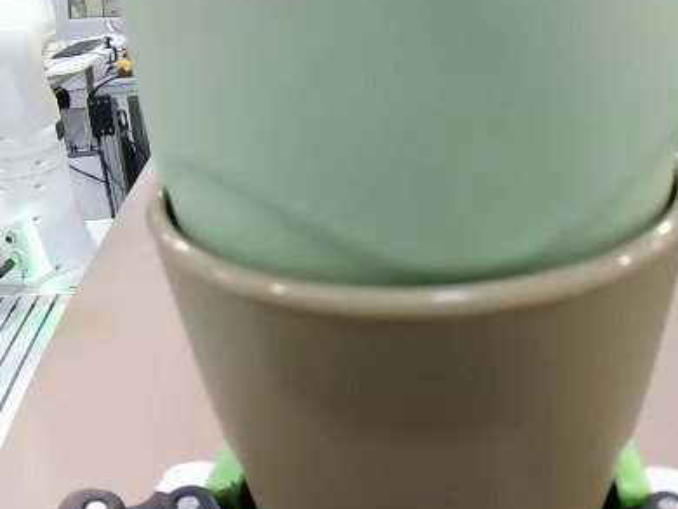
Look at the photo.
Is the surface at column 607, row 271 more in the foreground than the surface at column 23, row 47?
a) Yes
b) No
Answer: a
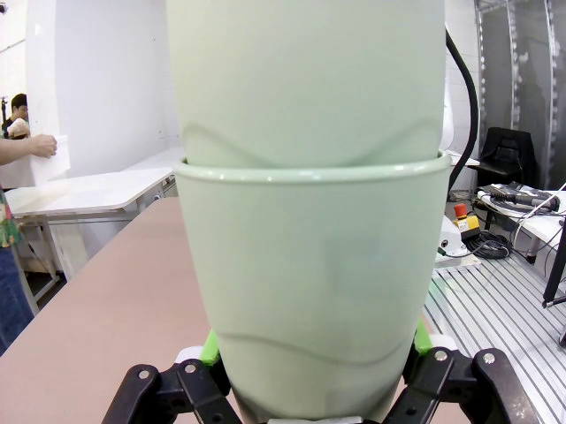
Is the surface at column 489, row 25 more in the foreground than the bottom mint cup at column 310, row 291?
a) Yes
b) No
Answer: b
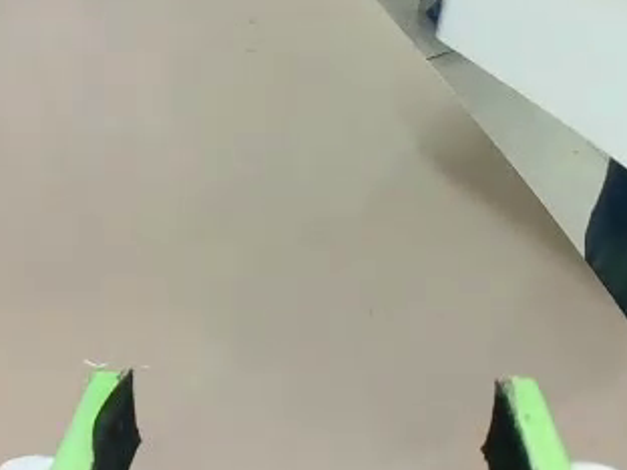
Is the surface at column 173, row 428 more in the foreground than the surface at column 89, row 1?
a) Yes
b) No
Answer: a
